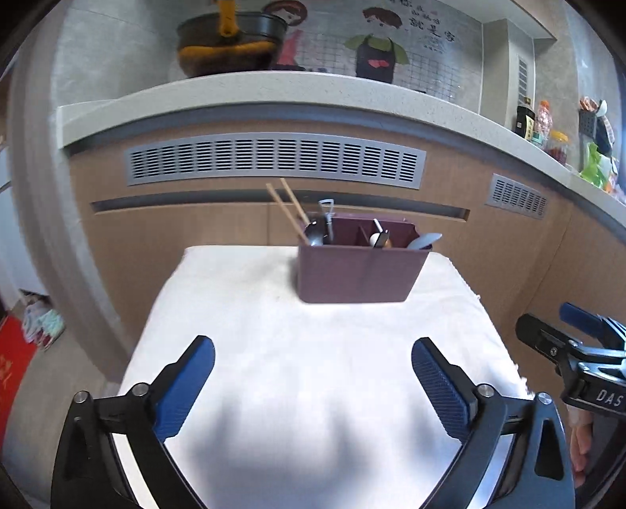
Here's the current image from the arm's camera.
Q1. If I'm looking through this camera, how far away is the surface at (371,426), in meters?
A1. around 0.203 m

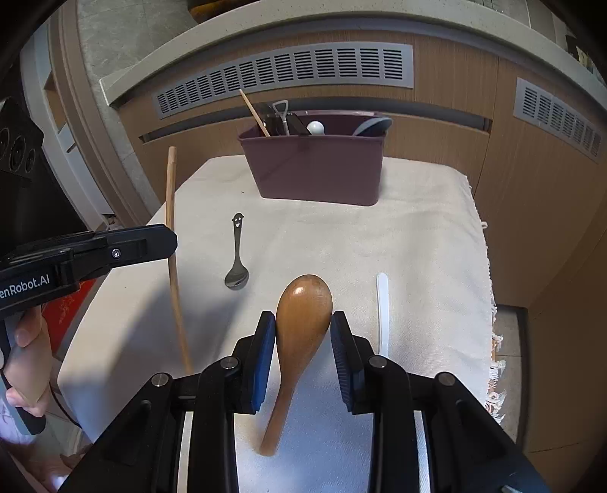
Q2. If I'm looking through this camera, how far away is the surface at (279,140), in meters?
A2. around 0.250 m

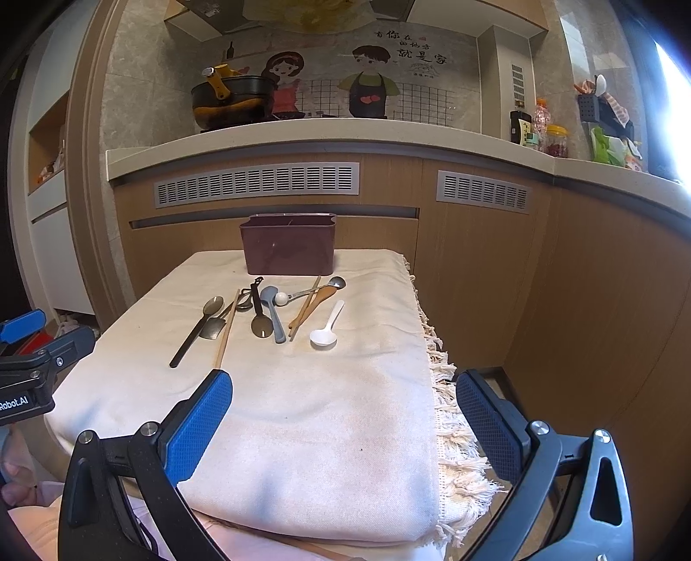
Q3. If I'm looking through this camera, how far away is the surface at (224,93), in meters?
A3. around 0.553 m

